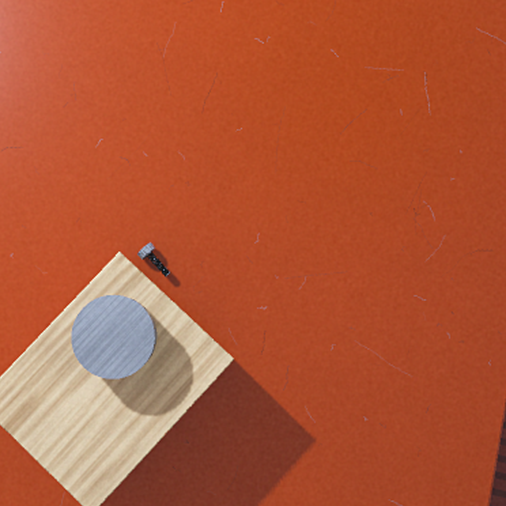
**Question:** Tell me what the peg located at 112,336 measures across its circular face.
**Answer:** 4 centimeters

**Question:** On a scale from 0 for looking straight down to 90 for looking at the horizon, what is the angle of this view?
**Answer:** 8 deg

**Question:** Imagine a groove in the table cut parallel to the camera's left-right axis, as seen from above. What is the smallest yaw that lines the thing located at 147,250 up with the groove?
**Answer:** 47 deg

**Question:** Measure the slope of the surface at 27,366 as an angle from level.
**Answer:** 0 deg

